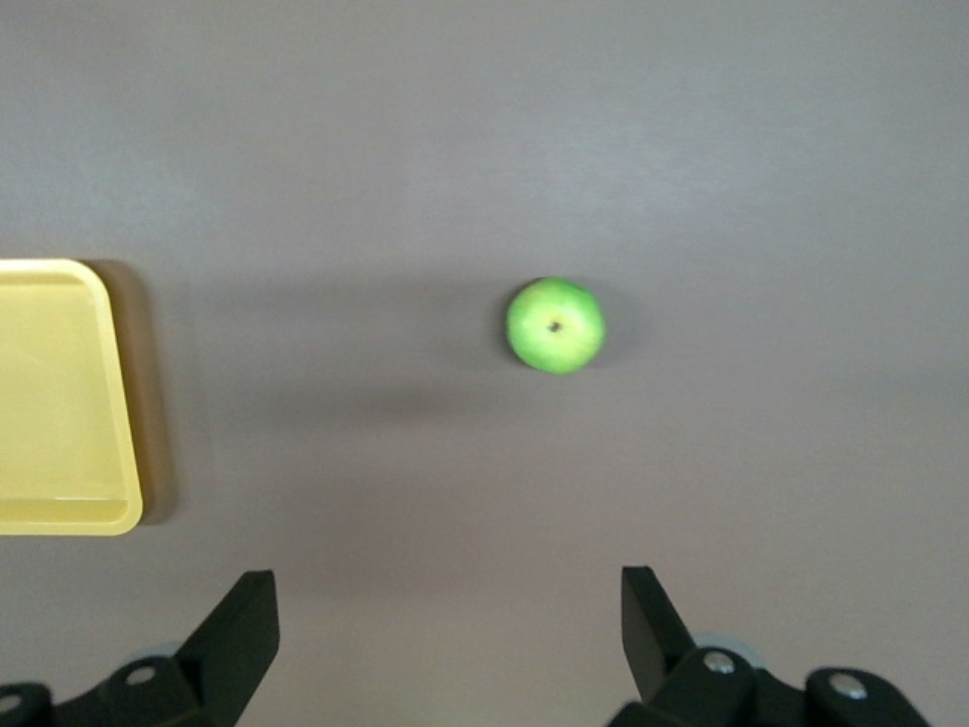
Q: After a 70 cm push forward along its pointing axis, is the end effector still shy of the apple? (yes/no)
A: no
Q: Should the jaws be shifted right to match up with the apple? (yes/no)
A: yes
